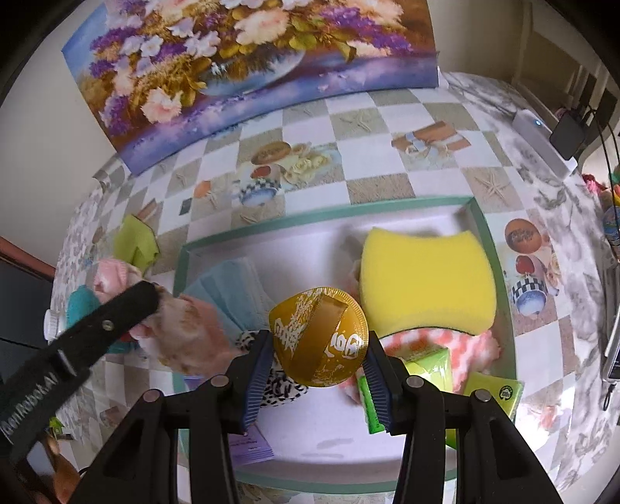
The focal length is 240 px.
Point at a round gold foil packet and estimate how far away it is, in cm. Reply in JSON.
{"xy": [319, 328], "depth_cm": 10.7}
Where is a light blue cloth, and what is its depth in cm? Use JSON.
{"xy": [231, 286], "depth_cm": 18.7}
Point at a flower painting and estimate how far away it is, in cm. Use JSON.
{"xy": [181, 90], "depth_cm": 24.6}
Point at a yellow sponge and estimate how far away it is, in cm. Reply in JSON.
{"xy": [414, 282], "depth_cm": 14.1}
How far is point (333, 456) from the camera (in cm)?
15.7
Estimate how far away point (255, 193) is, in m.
0.256
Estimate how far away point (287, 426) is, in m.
0.174
